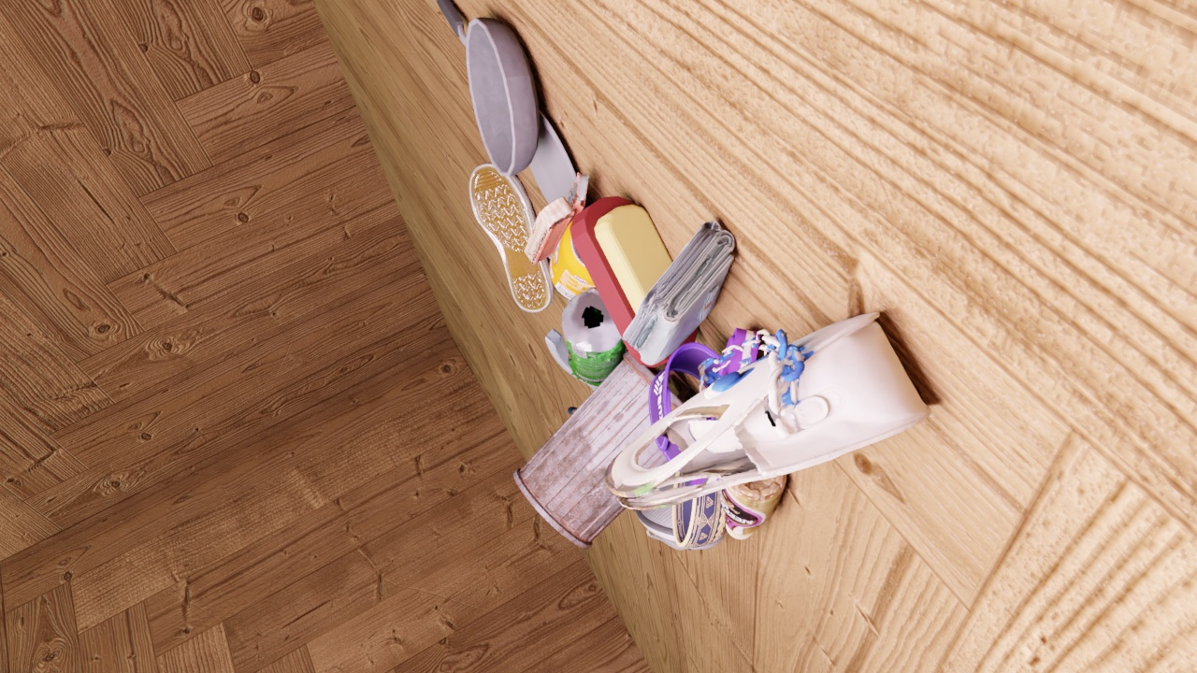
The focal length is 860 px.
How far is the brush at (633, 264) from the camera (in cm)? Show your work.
Opposite edges: (576, 214), (632, 319)
Actual span across the view ≈ 11.7 cm
Span in pixels = √((632 - 576)² + (319 - 214)²) = 119 px
Distance = focal length × actual span / span in pixels = 860 × 11.7 / 119 = 84.6 cm
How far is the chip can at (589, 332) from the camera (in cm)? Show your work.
Opposite edges: (571, 299), (606, 377)
Actual span across the view ≈ 10.1 cm
Span in pixels = √((606 - 571)² + (377 - 299)²) = 85 px
Distance = focal length × actual span / span in pixels = 860 × 10.1 / 85 = 102.2 cm
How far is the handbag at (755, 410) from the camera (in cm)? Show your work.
Opposite edges: (606, 481), (913, 385)
Actual span across the view ≈ 21.8 cm
Span in pixels = √((913 - 606)² + (481 - 385)²) = 322 px
Distance = focal length × actual span / span in pixels = 860 × 21.8 / 322 = 58.2 cm
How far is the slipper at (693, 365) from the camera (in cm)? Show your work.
Opposite edges: (756, 332), (658, 449)
Actual span across the view ≈ 14.4 cm
Span in pixels = √((756 - 658)² + (449 - 332)²) = 153 px
Distance = focal length × actual span / span in pixels = 860 × 14.4 / 153 = 80.9 cm
